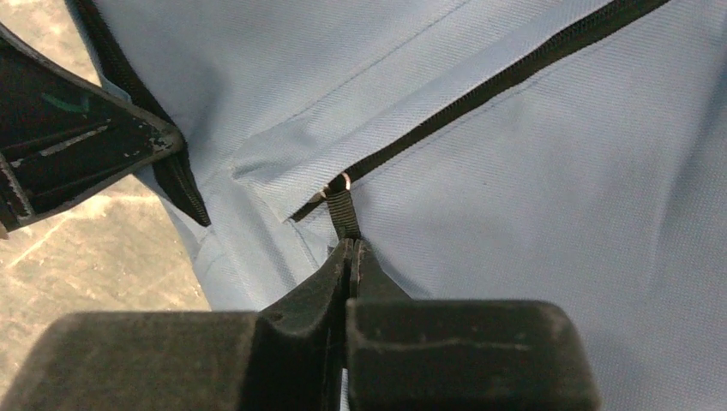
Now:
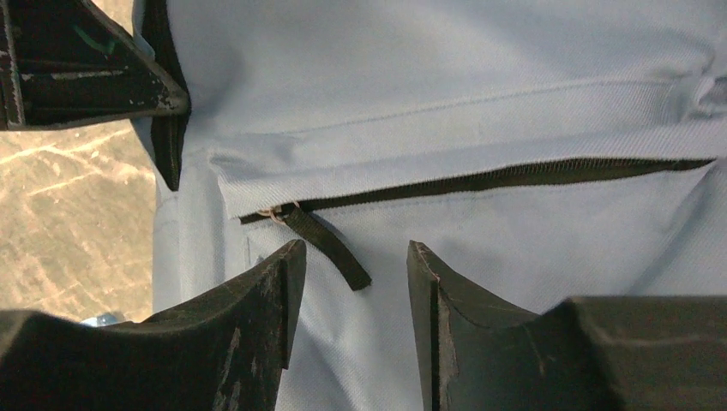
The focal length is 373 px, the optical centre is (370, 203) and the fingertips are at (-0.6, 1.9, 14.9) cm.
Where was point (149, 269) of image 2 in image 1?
[166, 290]
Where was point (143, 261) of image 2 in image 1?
[155, 285]
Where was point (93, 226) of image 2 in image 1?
[90, 271]
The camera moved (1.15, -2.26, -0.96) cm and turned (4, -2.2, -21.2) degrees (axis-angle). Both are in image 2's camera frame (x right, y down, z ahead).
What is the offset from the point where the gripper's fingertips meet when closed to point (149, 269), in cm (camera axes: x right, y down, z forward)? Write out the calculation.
Match in image 1: (166, 290)
Lens distortion: small
With the camera's turn undone = (166, 290) rotated by (-4, 2.2, 21.2) degrees = (160, 238)
Parallax in y = 238 − 269 = -31 px
Pixels from centre = 238 − 203 = 35 px
Depth = (focal length × move down − pixels from centre × move ahead) / parallax = (373 × (-2.26) − 35 × (-0.96)) / (-31) = (-842.98 − (-33.6)) / (-31) = -809.38 / (-31) = 26.1 cm
Right of the camera = (x − centre x) × depth / focal length = (149 − 370) × 26.1 / 373 = -15.5 cm
Down from the camera = (y − centre y) × depth / focal length = (269 − 203) × 26.1 / 373 = 4.6 cm
Offset = (right, down, depth) − fingertips = (-15.5, 4.6, 26.1) − (-0.6, 1.9, 14.9) = (-14.9, 2.7, 11.2) cm
If I closed now, would that point be between the fingertips? no
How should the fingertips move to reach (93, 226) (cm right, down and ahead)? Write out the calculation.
Match in image 1: (90, 271)
Lens distortion: small
With the camera's turn undone = (90, 271) rotated by (-4, 2.2, 21.2) degrees = (100, 194)
Parallax in y = 194 − 226 = -32 px
Pixels from centre = 194 − 203 = -9 px
Depth = (focal length × move down − pixels from centre × move ahead) / parallax = (373 × (-2.26) − (-9) × (-0.96)) / (-32) = (-842.98 − 8.64) / (-32) = -851.62 / (-32) = 26.6 cm
Right of the camera ≈ -20.0 cm
Down from the camera ≈ 1.7 cm
Offset = (right, down, depth) − fingertips = (-20.0, 1.7, 26.6) − (-0.6, 1.9, 14.9) = (-19.4, -0.2, 11.7) cm
If I closed now, would that point be between the fingertips? no
